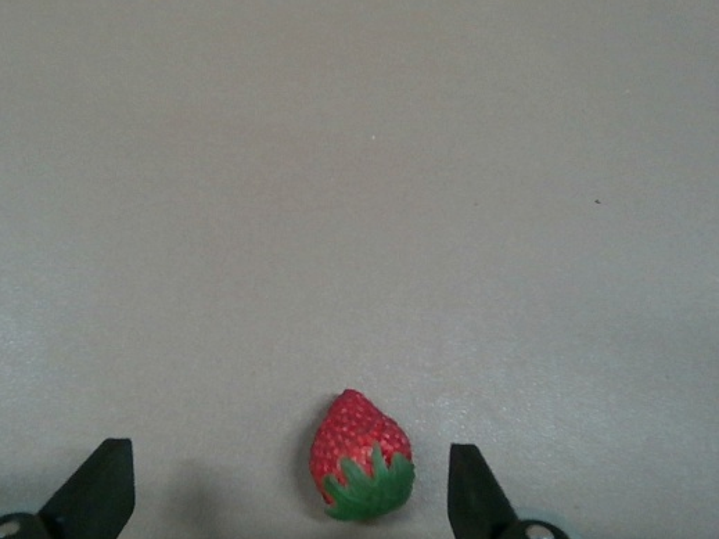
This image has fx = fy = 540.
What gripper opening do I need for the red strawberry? 30 millimeters.
